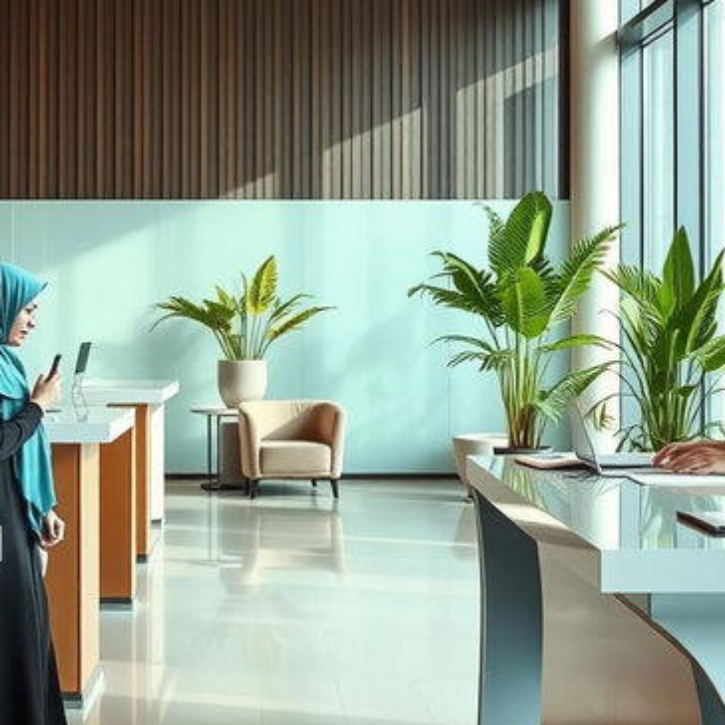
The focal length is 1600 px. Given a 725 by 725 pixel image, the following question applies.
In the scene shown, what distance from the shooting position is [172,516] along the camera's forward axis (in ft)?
37.6

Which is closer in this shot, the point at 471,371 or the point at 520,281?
the point at 520,281

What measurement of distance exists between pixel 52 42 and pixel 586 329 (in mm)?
5423

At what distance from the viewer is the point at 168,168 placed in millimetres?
14170

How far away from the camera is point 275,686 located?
6380 mm

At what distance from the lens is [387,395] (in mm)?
14066

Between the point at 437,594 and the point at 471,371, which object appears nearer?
the point at 437,594

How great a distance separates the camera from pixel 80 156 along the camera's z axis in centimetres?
1413

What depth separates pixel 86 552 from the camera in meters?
6.01

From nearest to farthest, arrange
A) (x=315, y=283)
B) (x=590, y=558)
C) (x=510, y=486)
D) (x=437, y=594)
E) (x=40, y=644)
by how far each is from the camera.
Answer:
(x=590, y=558), (x=510, y=486), (x=40, y=644), (x=437, y=594), (x=315, y=283)

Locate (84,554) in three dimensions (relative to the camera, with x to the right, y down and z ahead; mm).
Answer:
(-1043, 722, 5979)

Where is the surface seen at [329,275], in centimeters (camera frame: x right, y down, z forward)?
(-29, -76, 1406)

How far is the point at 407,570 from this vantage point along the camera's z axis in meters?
9.20

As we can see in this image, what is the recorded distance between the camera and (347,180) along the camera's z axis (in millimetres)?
14272

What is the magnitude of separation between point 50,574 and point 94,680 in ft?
2.12

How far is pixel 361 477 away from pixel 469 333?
1570 millimetres

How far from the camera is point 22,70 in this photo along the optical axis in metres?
14.0

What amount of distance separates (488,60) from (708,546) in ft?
39.1

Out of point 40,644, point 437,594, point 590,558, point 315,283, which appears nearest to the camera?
point 590,558

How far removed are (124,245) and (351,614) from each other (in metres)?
6.81

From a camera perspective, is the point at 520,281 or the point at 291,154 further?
the point at 291,154

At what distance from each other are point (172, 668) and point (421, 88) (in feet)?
28.2

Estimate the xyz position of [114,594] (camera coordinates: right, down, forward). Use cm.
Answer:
(-122, 114, 786)
